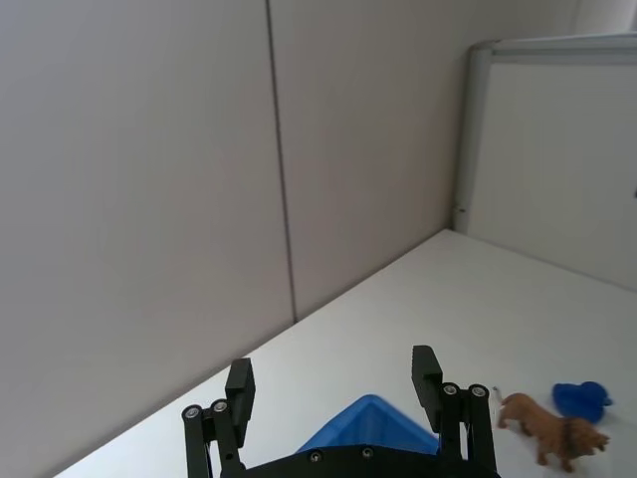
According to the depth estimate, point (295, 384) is 47 cm from the camera.
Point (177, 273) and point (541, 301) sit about 53 cm from each other.
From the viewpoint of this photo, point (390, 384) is 46 cm away.
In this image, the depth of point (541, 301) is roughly 60 cm.
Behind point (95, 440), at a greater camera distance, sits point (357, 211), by 22 cm.
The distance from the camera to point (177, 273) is 41 cm.
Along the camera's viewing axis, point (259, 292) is 50 cm out.
